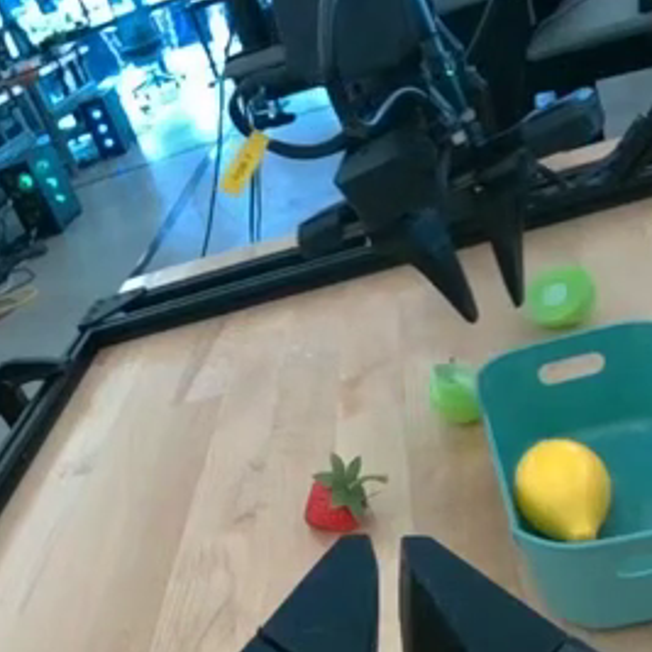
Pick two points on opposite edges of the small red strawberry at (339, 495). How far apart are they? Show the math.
True size ≈ 4.2 cm
Opposite edges: (320, 528), (360, 461)
Size in pixels = sqrt((360 - 320)^2 + (528 - 461)^2) = 78 px
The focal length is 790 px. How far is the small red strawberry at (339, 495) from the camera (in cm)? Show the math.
Depth = focal length * true size / size in pixels = 790 * 4.2 / 78 = 42.5 cm
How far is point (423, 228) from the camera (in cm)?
44.5
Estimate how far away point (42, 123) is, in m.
4.826
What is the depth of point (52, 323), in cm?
337.8
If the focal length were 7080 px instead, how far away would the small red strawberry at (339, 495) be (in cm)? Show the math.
Depth = focal length * true size / size in pixels = 7080 * 4.2 / 78 = 381.2 cm
